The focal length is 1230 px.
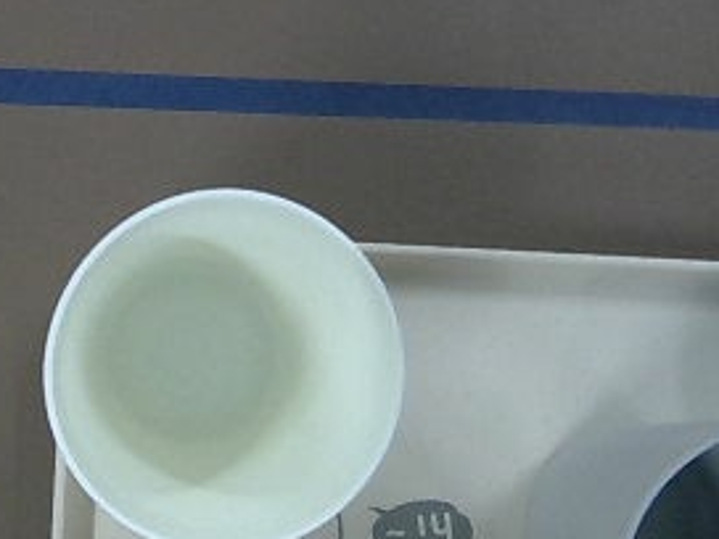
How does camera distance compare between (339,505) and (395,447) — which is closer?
(339,505)

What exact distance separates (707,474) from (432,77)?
13.6 cm

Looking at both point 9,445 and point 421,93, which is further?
point 421,93

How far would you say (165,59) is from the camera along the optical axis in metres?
0.34

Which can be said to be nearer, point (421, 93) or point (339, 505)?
point (339, 505)

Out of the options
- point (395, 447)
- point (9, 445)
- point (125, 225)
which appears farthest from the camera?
point (395, 447)

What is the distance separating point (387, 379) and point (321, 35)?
12.2 cm

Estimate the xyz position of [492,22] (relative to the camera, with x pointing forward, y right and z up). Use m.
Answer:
(0.363, 0.037, 0.071)

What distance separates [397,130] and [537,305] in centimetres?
6.3

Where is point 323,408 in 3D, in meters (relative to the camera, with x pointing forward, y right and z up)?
(0.311, -0.009, -0.035)

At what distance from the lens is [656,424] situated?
366 millimetres

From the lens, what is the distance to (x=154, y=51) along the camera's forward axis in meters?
0.34

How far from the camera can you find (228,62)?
34.4cm

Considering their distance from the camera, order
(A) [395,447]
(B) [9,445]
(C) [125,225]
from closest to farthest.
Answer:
(C) [125,225] → (B) [9,445] → (A) [395,447]

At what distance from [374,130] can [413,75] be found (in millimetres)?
20

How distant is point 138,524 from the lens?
25.0 centimetres

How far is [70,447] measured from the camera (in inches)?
9.91

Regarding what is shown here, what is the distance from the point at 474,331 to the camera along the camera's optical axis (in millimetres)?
355

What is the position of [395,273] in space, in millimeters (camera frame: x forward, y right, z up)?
(352, 10, -1)

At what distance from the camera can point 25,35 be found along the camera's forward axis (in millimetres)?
331

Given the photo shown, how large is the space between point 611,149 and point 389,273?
2.95 inches

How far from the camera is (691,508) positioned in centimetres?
36.6

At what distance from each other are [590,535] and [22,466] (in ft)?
0.49
